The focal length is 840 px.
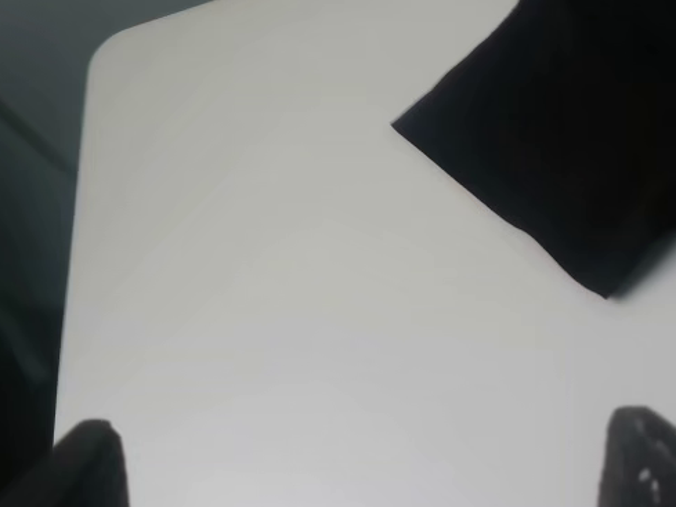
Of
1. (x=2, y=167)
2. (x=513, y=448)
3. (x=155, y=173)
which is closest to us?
(x=513, y=448)

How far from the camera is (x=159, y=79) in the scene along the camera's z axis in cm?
57.4

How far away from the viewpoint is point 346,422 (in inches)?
16.14

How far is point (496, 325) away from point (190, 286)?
17.5cm

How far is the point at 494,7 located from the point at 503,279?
19.5 centimetres

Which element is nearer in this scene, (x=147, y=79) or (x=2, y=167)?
(x=147, y=79)

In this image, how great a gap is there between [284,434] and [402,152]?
0.571ft

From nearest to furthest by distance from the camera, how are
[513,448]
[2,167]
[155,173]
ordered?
[513,448] → [155,173] → [2,167]

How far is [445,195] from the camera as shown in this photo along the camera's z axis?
46.0cm

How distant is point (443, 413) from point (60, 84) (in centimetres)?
52.8

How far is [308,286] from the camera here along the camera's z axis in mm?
456

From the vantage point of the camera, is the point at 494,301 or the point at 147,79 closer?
the point at 494,301

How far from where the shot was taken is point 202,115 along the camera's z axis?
546 millimetres

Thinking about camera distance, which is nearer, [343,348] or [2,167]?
[343,348]

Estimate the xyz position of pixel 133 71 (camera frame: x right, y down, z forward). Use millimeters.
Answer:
(-143, -128, 585)

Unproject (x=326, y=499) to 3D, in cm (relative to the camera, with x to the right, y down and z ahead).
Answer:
(-0.5, 11.4, 39.3)

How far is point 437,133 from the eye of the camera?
0.478 metres

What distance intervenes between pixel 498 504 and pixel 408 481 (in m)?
0.041

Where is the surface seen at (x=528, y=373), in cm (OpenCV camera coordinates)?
(8.9, 5.6, 39.8)

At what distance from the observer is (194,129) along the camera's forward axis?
1.775ft

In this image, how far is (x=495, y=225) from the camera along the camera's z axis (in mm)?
441

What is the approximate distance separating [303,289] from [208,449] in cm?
9.7

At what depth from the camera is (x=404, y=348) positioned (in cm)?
42.1
